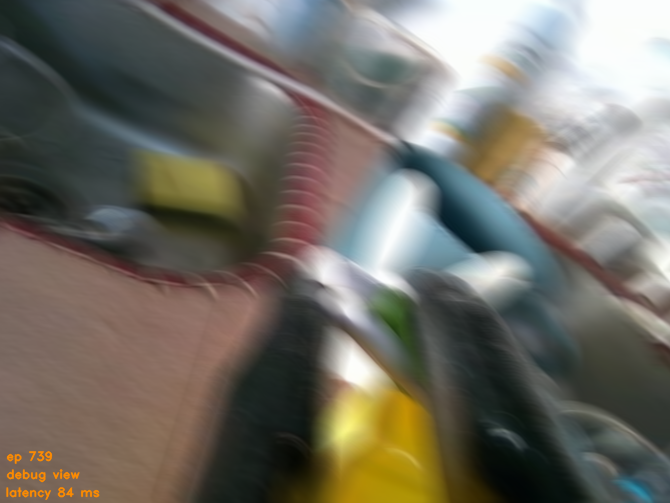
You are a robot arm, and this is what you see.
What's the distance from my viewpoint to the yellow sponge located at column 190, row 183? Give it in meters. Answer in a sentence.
It's roughly 0.453 m from the lens.
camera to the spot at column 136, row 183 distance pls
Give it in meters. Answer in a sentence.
It's about 0.442 m away.
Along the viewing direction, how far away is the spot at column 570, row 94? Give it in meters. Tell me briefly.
Approximately 0.469 m.
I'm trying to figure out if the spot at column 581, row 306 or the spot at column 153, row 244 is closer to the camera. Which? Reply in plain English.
The spot at column 153, row 244, by the look of it.
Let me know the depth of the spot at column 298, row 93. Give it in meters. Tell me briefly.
Maybe 0.438 m.
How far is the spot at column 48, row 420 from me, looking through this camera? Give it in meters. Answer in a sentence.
The spot at column 48, row 420 sits about 0.135 m away.
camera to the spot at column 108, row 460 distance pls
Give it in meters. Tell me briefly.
Estimated at 0.135 m.
